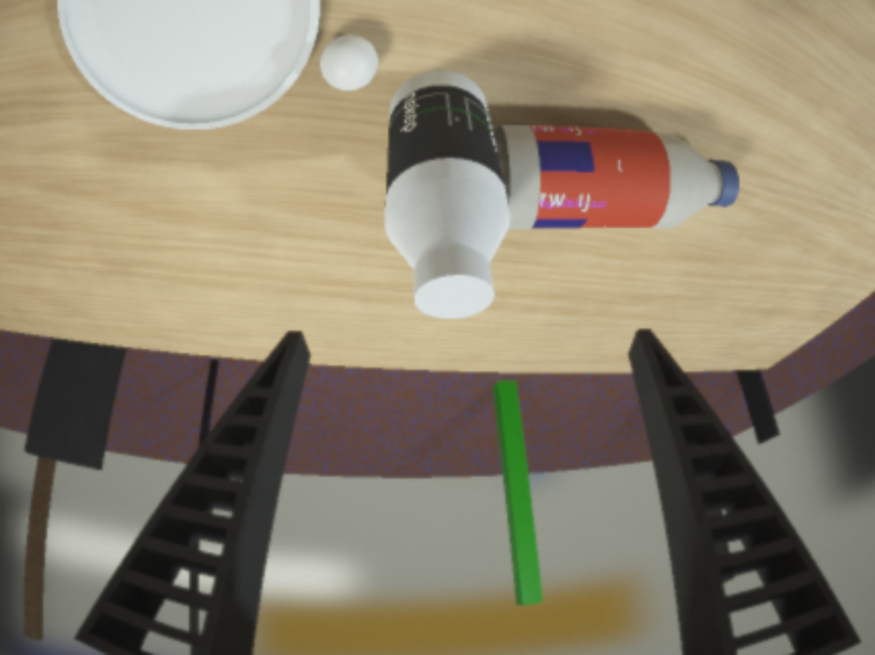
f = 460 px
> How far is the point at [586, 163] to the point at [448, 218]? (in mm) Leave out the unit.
93
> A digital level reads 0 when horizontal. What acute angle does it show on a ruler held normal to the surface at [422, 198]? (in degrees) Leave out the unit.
29
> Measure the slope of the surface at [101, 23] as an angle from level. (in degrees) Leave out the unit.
3
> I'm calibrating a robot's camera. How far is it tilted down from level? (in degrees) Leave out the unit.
29
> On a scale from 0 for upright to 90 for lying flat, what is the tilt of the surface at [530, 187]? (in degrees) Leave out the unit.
58
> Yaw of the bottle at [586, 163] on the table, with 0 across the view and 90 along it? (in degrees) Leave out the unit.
0
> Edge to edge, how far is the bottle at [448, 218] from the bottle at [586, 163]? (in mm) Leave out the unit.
6
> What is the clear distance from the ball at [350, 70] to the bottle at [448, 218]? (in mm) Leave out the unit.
19
